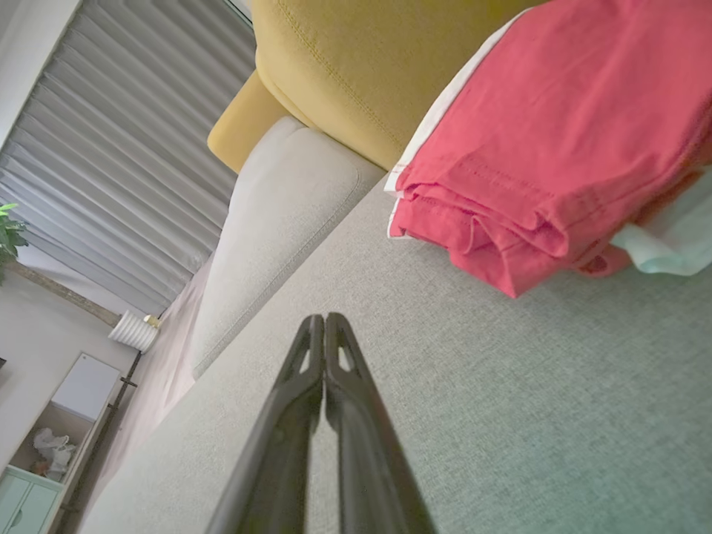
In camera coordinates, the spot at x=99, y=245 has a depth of 3.58 metres.
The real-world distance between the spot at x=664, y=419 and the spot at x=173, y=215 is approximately 4.10 metres.
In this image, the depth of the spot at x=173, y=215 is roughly 3.66 metres.
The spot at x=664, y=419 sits 0.12 metres from the camera.
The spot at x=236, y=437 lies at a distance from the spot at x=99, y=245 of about 4.20 metres.
